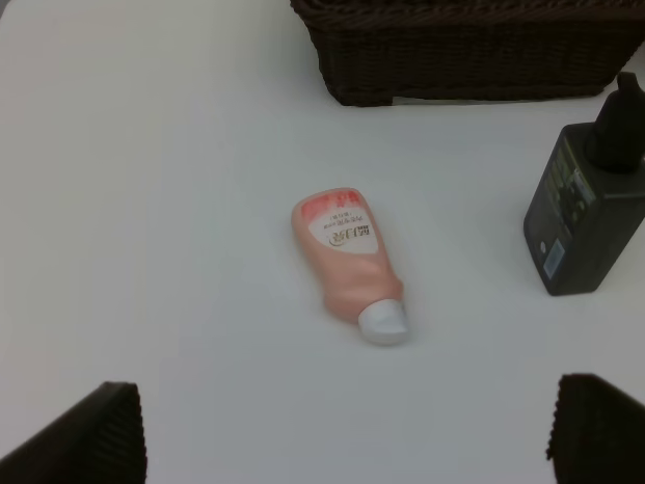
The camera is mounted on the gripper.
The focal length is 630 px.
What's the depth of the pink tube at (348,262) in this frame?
Approximately 399 mm
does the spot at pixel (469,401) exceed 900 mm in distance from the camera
Nope
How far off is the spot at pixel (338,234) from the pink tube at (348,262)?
Approximately 23 mm
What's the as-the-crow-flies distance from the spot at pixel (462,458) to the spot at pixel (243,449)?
Approximately 123 mm
